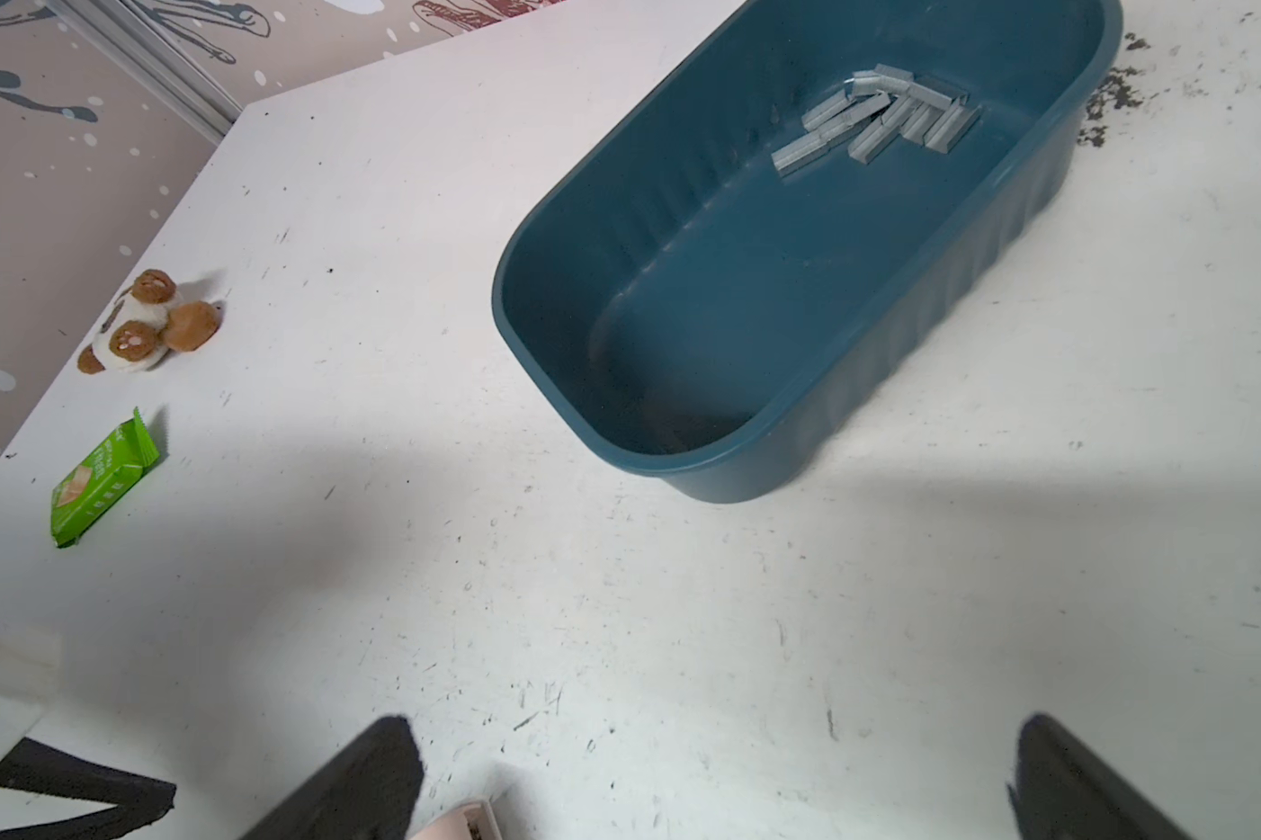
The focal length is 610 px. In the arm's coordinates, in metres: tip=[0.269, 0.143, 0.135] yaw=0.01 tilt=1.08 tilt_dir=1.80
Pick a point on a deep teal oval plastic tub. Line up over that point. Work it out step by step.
Deep teal oval plastic tub: pixel (713, 301)
Where the gripper would land: (856, 776)
Gap right in the picture ≈ -0.042 m
Gap up in the picture ≈ 0.189 m
Picture right, in the arm's axes = (cos(yaw), sin(yaw)) = (cos(0.01), sin(0.01)) = (1.000, 0.010)
Picture up, in the arm's axes = (-sin(yaw), cos(yaw)) = (-0.010, 1.000)
Move = gap right × picture right + gap up × picture up = -0.042 × (1.000, 0.010) + 0.189 × (-0.010, 1.000) = (-0.044, 0.189) m
Target = tip + move = (0.269, 0.143) + (-0.044, 0.189) = (0.225, 0.332) m
Length of the move = √((-0.044)² + 0.189²) = 0.194 m
Lined up already (within 0.02 m)? 0.194 ≥ 0.02, so no
